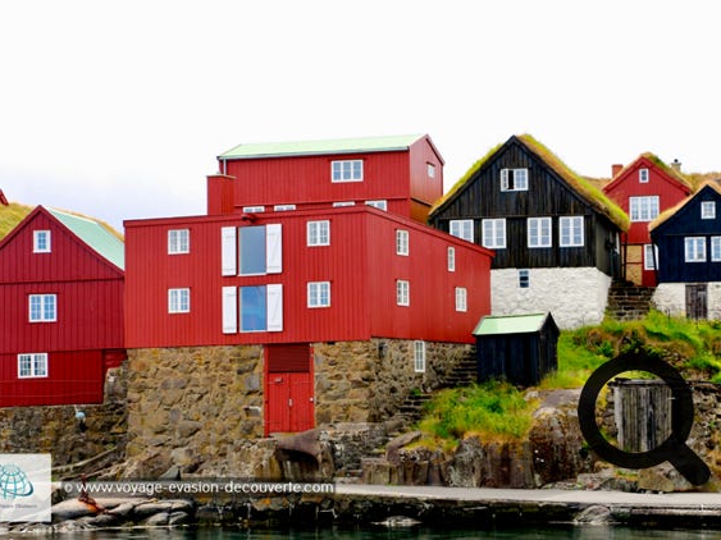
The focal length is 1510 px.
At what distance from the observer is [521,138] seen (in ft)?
189

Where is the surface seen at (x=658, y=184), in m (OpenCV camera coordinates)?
(13.11, -3.74, 66.52)

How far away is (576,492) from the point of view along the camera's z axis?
42.0 meters

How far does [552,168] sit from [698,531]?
2201 centimetres

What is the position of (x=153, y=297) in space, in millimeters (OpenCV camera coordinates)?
(-6761, 897, 49304)

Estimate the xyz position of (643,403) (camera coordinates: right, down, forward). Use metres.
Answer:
(8.19, 3.87, 43.82)

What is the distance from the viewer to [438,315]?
50878mm

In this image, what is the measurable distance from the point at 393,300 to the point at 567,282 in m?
10.9

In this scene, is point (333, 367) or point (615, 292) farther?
point (615, 292)

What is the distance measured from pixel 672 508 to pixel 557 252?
1980 centimetres

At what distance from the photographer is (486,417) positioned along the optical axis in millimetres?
44411

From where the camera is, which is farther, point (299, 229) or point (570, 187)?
point (570, 187)

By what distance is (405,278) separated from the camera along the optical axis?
48.9 metres

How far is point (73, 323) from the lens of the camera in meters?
55.0

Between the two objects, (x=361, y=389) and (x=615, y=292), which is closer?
(x=361, y=389)

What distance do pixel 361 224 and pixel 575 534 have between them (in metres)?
13.3

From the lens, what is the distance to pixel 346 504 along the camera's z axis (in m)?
41.1

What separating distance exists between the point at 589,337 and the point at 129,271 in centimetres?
1646

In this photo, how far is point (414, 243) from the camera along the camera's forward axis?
49.8m

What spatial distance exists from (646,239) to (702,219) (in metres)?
7.93

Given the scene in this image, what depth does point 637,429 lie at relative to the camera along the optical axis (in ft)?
143
